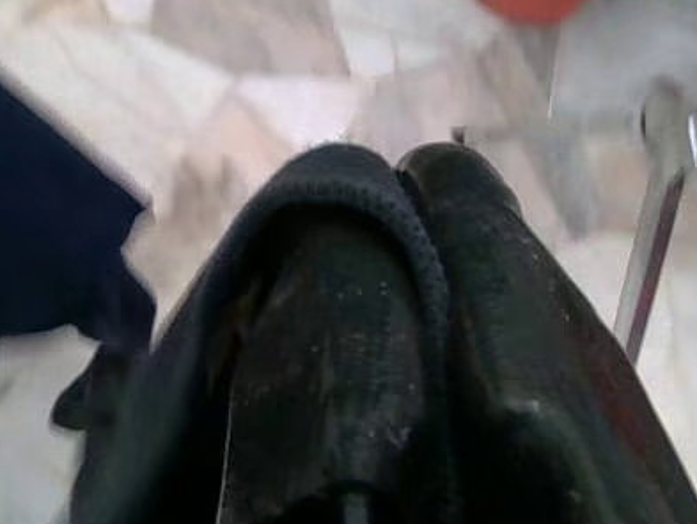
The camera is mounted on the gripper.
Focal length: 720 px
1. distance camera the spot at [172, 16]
The spot at [172, 16] sits about 38.8 inches away.
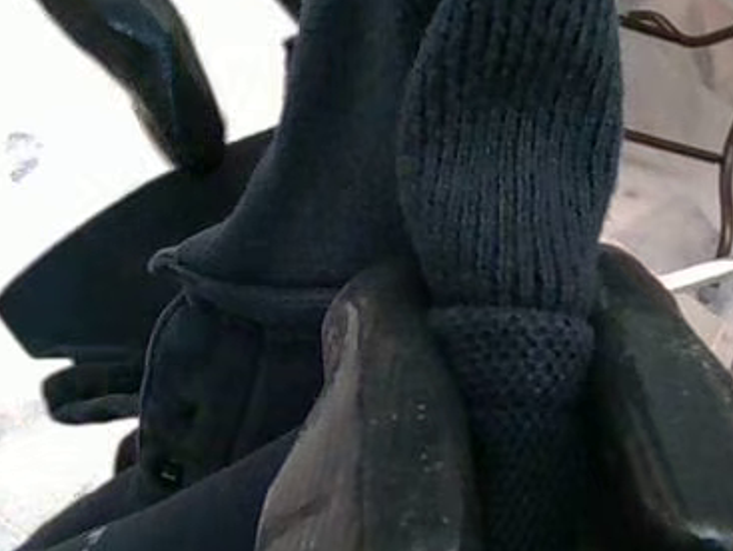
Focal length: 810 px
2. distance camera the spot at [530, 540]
The spot at [530, 540] sits about 2.6 inches away.
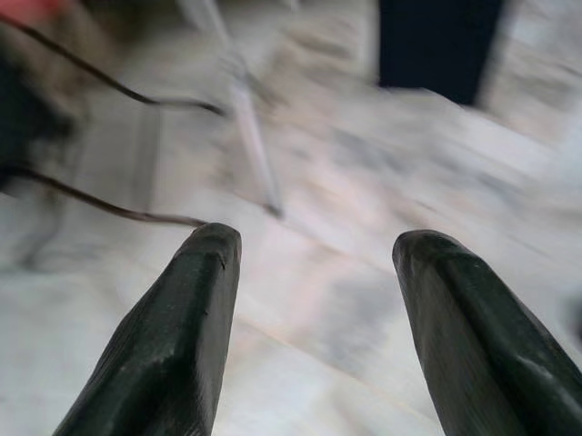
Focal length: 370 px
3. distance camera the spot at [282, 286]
The spot at [282, 286] sits about 33.8 inches away.
